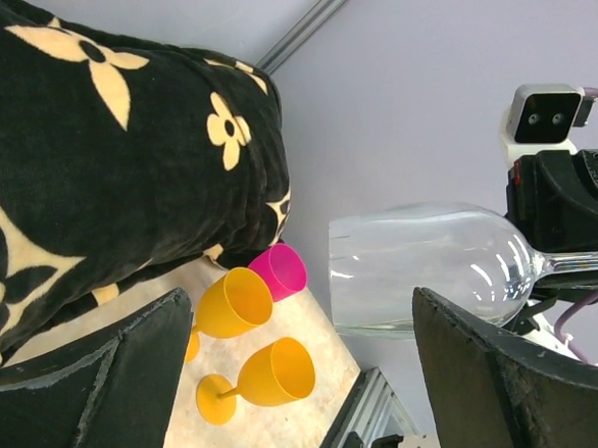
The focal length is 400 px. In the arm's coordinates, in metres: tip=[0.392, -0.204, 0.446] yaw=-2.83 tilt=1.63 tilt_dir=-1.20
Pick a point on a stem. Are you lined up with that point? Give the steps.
Stem: at (583, 260)
Where the gripper would land if lowered straight down: below the image
Offset right in the image ≈ 0.167 m
Offset up in the image ≈ 0.074 m
Image right, in the arm's axes = (cos(yaw), sin(yaw)) = (cos(-2.83), sin(-2.83)) = (-0.952, -0.307)
Image up, in the arm's axes = (-sin(yaw), cos(yaw)) = (0.307, -0.952)
Move = offset right × image right + offset up × image up = 0.167 × (-0.952, -0.307) + 0.074 × (0.307, -0.952) = (-0.136, -0.122) m
Goal = tip + move = (0.392, -0.204) + (-0.136, -0.122) = (0.256, -0.326) m
Distance to move = √((-0.136)² + (-0.122)²) = 0.183 m
Lined up (within 0.02 m)? 0.183 ≥ 0.02, so no
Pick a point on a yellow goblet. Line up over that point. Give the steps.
Yellow goblet: at (263, 382)
Where the gripper would land if lowered straight down: below the image
Offset right in the image ≈ 0.205 m
Offset up in the image ≈ 0.139 m
Image right, in the arm's axes = (cos(yaw), sin(yaw)) = (cos(-2.83), sin(-2.83)) = (-0.952, -0.307)
Image up, in the arm's axes = (-sin(yaw), cos(yaw)) = (0.307, -0.952)
Move = offset right × image right + offset up × image up = 0.205 × (-0.952, -0.307) + 0.139 × (0.307, -0.952) = (-0.152, -0.195) m
Goal = tip + move = (0.392, -0.204) + (-0.152, -0.195) = (0.240, -0.399) m
Distance to move = √((-0.152)² + (-0.195)²) = 0.247 m
Lined up before the move (within 0.02 m)? 0.247 ≥ 0.02, so no
